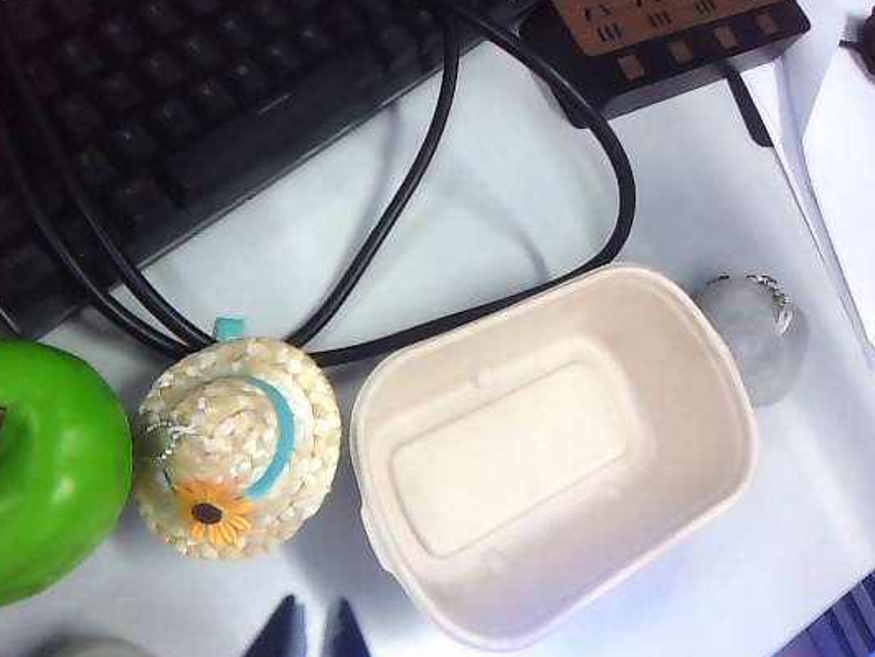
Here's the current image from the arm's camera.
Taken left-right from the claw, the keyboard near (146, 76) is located 8.8 cm left.
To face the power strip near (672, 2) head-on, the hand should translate 17.2 cm right and 2.3 cm up.
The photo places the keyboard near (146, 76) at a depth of 29.4 cm.
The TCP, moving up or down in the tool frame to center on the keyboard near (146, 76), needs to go 1.6 cm up.
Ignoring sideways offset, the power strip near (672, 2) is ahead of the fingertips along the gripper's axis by 41.2 cm.
